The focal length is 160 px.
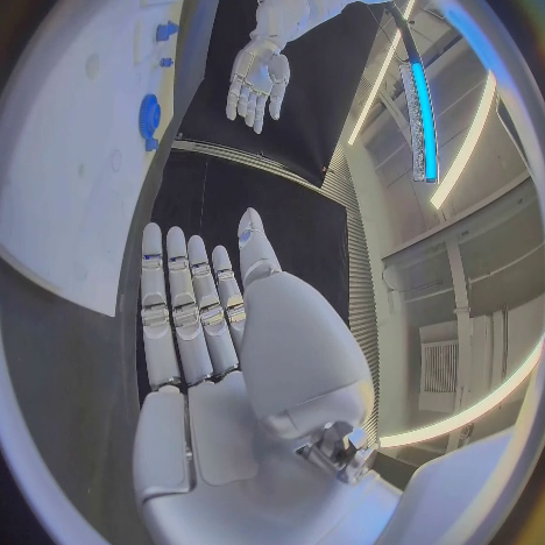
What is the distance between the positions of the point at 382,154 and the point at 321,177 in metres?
1.827

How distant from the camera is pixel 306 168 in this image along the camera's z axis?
4.010 ft

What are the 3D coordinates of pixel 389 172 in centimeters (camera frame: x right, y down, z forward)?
(191.7, -130.6, 197.2)

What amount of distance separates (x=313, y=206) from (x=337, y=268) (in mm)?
446

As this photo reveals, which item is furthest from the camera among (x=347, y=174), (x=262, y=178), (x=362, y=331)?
(x=347, y=174)

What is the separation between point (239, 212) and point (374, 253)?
1.573 meters

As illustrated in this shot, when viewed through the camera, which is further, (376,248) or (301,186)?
(376,248)

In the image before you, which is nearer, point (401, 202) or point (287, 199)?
point (287, 199)

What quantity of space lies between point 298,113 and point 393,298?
1970 mm

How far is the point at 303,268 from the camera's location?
3.467 feet

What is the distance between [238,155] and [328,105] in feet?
2.302

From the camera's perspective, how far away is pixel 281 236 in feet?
3.321

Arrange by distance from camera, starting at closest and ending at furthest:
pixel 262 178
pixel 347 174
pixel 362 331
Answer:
pixel 262 178
pixel 362 331
pixel 347 174

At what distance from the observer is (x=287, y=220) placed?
1058 millimetres

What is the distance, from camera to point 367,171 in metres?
2.002

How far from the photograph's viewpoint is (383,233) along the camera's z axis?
6.052ft

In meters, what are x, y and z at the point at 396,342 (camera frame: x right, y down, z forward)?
(1.617, 0.728, 1.604)

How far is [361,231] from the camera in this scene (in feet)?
5.100

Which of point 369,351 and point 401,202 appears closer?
point 369,351

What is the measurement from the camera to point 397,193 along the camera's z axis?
1.904 meters

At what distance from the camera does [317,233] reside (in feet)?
3.876

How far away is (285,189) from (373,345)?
145.0cm

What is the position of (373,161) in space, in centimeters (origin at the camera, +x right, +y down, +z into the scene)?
(179.3, -158.4, 220.9)
